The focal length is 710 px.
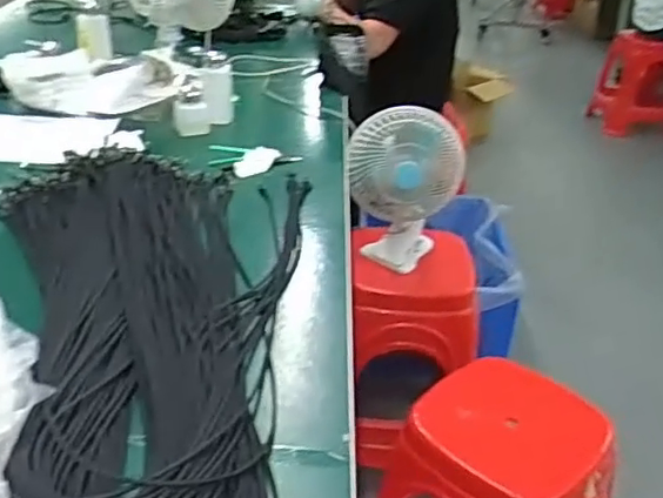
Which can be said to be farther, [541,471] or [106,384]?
[541,471]

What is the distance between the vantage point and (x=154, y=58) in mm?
1465

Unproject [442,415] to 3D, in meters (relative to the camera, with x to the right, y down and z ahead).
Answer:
(0.186, 0.278, 1.187)

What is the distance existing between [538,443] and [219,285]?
1.911 feet

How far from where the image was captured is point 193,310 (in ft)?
2.455

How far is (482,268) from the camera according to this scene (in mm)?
1953

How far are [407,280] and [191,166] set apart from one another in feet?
1.817

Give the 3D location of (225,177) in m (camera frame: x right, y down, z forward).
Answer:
(-0.165, -0.110, 1.100)

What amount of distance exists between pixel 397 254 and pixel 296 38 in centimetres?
89.9

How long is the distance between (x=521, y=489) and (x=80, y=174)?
32.53 inches

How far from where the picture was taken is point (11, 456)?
526 mm

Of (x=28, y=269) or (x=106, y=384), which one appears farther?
(x=28, y=269)

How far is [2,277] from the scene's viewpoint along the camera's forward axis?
2.763ft

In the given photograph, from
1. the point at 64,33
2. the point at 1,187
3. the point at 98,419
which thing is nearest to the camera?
the point at 98,419

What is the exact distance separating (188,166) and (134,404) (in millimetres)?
529

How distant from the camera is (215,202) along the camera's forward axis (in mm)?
1034

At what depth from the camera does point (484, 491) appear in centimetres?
107.7

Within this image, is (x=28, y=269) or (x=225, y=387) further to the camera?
(x=28, y=269)

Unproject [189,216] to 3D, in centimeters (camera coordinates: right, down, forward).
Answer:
(-19.7, -4.5, 98.9)

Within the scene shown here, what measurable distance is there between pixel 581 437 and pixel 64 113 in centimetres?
106.3

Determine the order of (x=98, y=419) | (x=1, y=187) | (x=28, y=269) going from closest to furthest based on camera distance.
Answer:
1. (x=98, y=419)
2. (x=28, y=269)
3. (x=1, y=187)

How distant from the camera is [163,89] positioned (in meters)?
1.416

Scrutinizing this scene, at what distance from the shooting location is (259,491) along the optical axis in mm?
570
